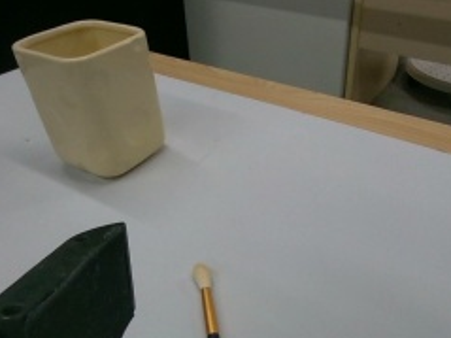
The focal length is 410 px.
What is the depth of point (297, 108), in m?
0.49
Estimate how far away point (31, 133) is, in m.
0.43
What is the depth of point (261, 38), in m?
1.53
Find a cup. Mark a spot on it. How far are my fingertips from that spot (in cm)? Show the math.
Where the fingertips would meet: at (305, 238), depth ≈ 11.2 cm
Cup: at (83, 59), depth ≈ 28.9 cm
Forward = object depth - fingertip depth = 28.9 - 11.2 = 17.7 cm
Right of the fingertips ≈ -14.2 cm
Down from the fingertips ≈ -11.6 cm
Total distance = sqrt(forward^2 + right^2 + down^2) = sqrt(17.7^2 + (-14.2)^2 + (-11.6)^2) = 25.5 cm
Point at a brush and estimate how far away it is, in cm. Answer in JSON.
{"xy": [202, 276], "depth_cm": 26.7}
